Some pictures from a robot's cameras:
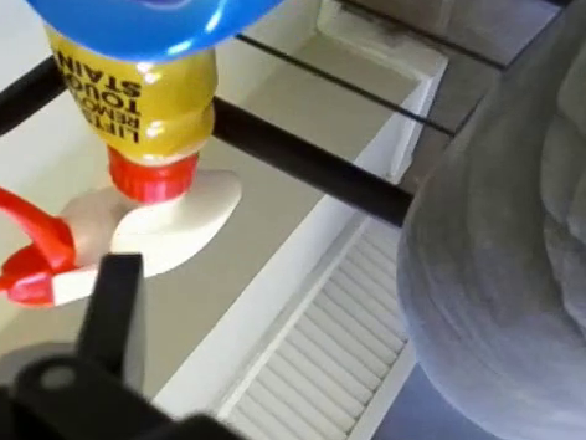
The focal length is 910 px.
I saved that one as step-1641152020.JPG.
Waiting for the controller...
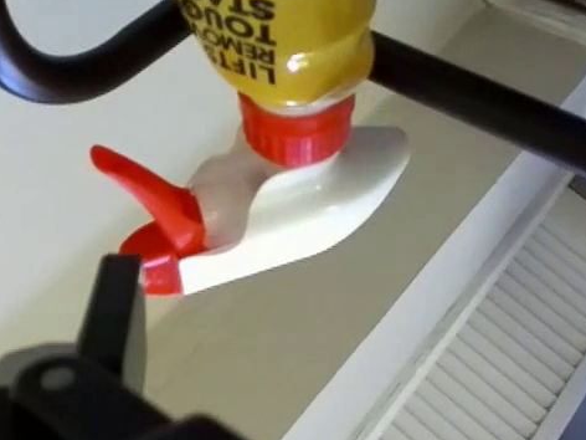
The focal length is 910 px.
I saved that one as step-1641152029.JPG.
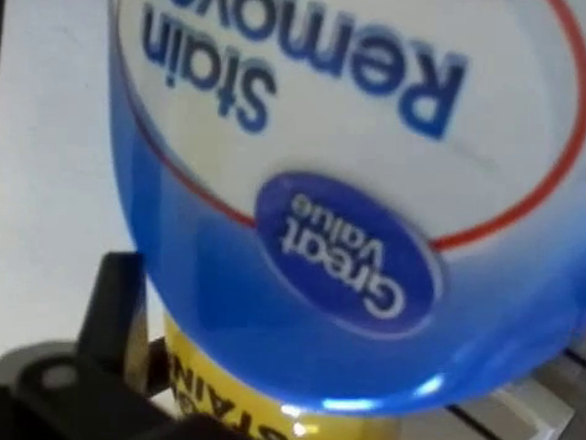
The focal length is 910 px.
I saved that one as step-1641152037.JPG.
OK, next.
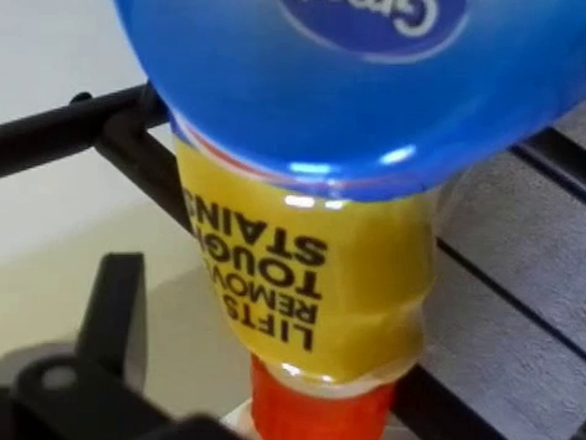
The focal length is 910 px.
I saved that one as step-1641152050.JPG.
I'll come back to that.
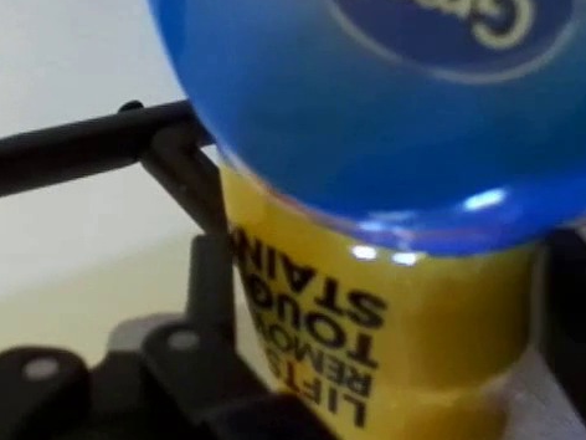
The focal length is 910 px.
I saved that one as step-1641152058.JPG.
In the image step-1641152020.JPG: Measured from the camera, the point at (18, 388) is 11 cm away.
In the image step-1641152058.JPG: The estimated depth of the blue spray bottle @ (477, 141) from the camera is 11 cm.
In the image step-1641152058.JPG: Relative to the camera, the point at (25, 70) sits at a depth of 66 cm.
